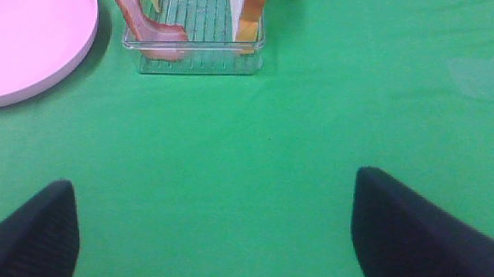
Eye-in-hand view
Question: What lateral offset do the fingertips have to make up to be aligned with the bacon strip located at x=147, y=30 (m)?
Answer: Left by 0.06 metres.

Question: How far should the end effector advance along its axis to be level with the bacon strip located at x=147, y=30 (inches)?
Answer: Around 14 inches.

